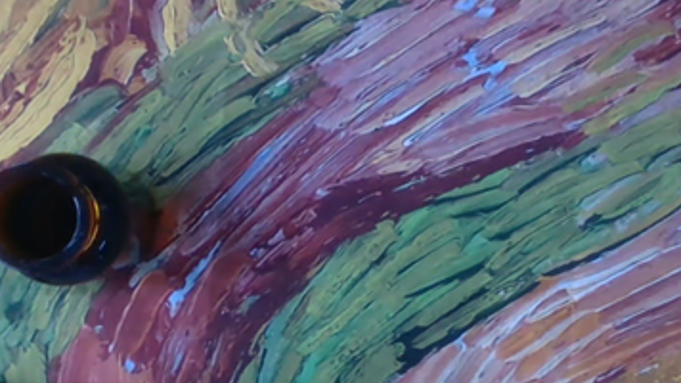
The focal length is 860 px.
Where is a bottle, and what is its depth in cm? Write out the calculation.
Location: (62, 223)
Endpoints: (36, 277), (94, 161)
Size in the image = √((94 - 36)² + (277 - 161)²) = 130 px
True size ≈ 5.3 cm
Distance = focal length × true size / size in the image = 860 × 5.3 / 130 = 35.1 cm
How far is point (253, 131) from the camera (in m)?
0.428
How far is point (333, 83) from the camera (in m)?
0.428
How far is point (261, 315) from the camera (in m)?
0.427
